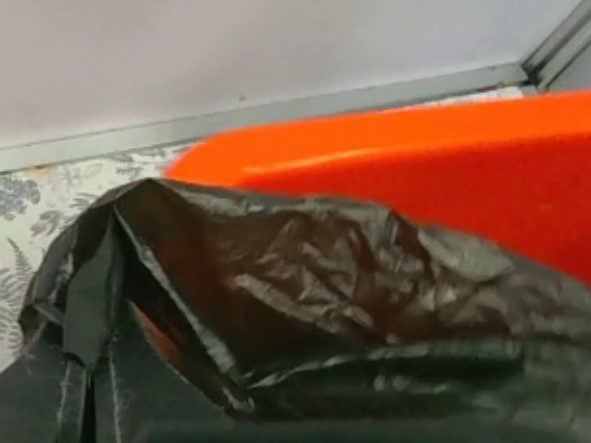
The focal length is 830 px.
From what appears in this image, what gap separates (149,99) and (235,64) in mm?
79

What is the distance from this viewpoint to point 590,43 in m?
0.916

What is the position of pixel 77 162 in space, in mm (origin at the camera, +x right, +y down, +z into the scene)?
(-181, -49, 672)

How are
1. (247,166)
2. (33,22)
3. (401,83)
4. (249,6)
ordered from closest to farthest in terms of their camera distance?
(247,166) → (33,22) → (249,6) → (401,83)

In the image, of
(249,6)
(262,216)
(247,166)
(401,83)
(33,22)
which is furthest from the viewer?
(401,83)

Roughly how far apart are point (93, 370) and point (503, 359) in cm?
12.6

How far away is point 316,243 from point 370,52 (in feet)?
2.078

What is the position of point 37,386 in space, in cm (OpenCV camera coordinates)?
(-3.0, 1.9, 9.3)

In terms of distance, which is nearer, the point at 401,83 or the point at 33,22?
the point at 33,22

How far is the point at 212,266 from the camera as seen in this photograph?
16.7 centimetres

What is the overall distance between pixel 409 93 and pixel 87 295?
75.0 cm

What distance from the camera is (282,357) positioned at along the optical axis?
17.7 cm

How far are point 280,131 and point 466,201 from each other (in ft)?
0.293

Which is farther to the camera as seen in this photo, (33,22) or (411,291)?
(33,22)

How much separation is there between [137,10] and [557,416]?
458mm

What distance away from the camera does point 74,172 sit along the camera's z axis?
66.6cm

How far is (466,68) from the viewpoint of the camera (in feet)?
2.972

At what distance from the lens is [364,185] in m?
0.282

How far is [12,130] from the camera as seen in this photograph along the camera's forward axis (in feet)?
2.116

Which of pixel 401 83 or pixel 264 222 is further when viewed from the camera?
pixel 401 83

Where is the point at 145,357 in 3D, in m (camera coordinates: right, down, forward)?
(-0.020, 0.018, 0.107)

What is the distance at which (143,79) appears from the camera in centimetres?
66.7

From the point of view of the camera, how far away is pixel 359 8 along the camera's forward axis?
2.346 ft
